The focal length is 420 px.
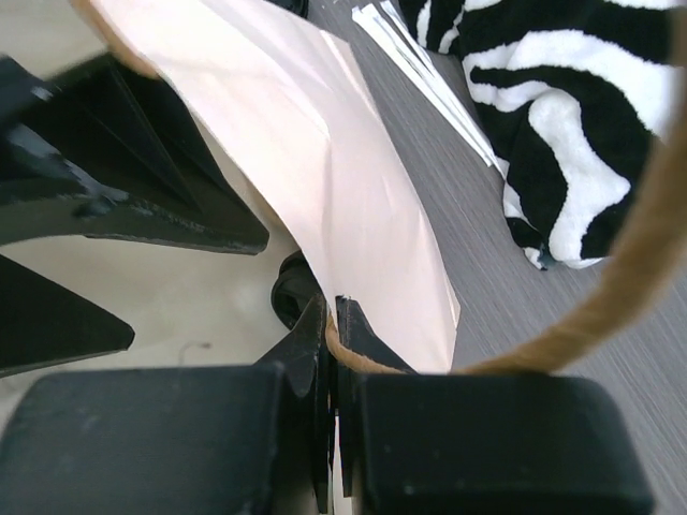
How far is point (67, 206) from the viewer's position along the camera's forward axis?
0.288ft

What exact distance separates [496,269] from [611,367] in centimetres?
16.1

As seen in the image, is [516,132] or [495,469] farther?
[516,132]

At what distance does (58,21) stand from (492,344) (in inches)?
22.59

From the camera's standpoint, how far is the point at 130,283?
391 mm

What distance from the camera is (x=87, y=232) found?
0.10m

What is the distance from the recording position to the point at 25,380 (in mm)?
383

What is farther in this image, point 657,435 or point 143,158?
point 657,435

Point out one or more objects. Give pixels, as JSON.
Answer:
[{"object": "brown cord handle", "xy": [600, 311]}]

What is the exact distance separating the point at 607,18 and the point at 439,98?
0.560 ft

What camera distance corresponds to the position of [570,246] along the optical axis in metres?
0.40

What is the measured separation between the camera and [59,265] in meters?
0.39

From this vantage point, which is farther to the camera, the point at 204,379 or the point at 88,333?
the point at 88,333

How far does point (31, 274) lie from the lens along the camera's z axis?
0.19 meters

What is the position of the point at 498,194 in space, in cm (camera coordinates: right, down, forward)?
(16.9, -6.9, 46.2)

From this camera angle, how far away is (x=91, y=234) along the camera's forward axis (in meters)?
0.10

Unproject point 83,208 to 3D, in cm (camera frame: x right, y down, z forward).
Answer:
(-5.8, -1.1, 9.3)

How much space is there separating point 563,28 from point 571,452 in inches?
15.99
